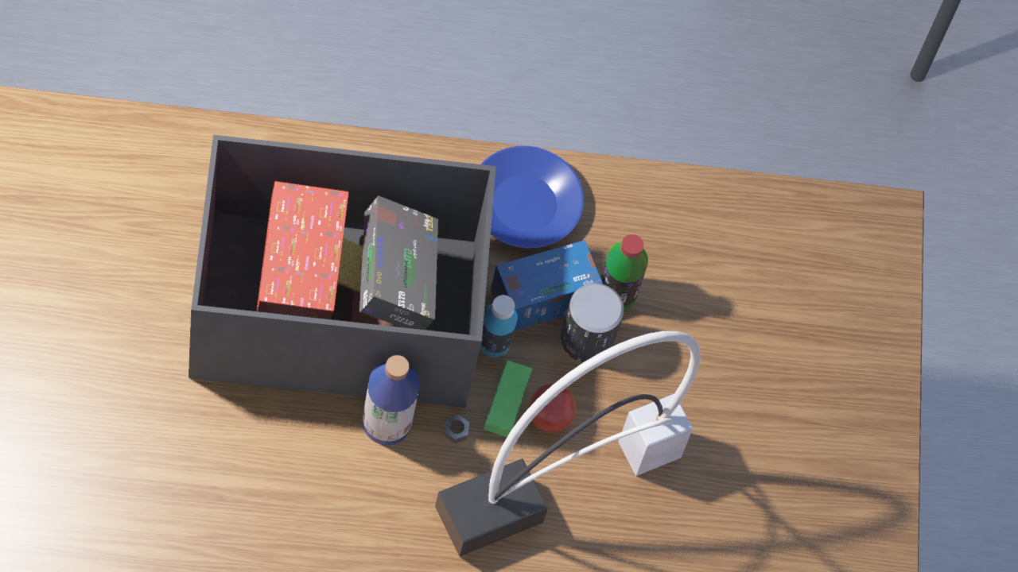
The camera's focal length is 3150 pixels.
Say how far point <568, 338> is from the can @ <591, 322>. 0.07m
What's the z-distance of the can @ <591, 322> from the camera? 4.26m
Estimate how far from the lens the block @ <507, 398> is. 4.29m
